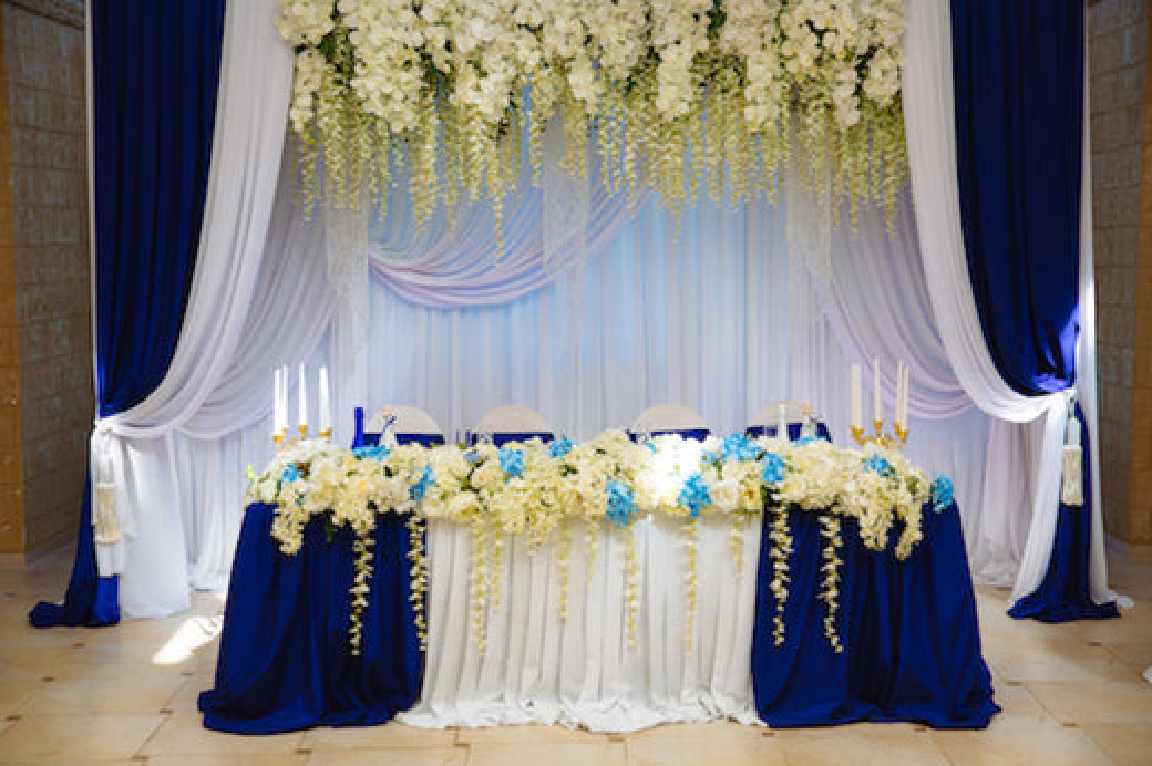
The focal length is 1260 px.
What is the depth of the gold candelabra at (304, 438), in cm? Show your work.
Opposite edges: (272, 439), (332, 431)
Physical span ≈ 24.0 cm
Apparent span = √((332 − 272)² + (439 − 431)²) = 61 px
Distance from the camera = focal length × physical span / apparent span = 1260 × 24.0 / 61 = 495.7 cm
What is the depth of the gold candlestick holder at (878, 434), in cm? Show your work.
Opposite edges: (849, 430), (907, 436)
Physical span ≈ 23.2 cm
Apparent span = √((907 − 849)² + (436 − 430)²) = 58 px
Distance from the camera = focal length × physical span / apparent span = 1260 × 23.2 / 58 = 504.0 cm
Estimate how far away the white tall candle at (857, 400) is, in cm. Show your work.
Opposite edges: (856, 363), (856, 429)
Physical span ≈ 25.5 cm
Apparent span = 429 − 363 = 66 px
Distance from the camera = focal length × physical span / apparent span = 1260 × 25.5 / 66 = 486.8 cm
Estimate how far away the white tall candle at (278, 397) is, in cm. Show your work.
Opposite edges: (280, 368), (279, 434)
Physical span ≈ 26.4 cm
Apparent span = √((280 − 279)² + (434 − 368)²) = 66 px
Distance from the camera = focal length × physical span / apparent span = 1260 × 26.4 / 66 = 504.0 cm
